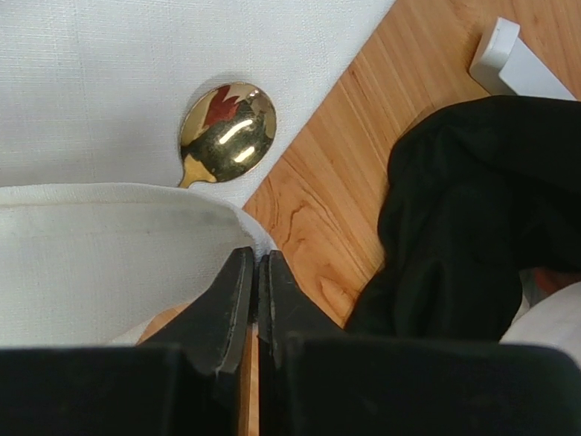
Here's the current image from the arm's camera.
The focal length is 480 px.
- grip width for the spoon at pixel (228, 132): 1.6 inches
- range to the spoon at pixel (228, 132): 8.0 inches
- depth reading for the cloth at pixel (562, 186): 9.7 inches
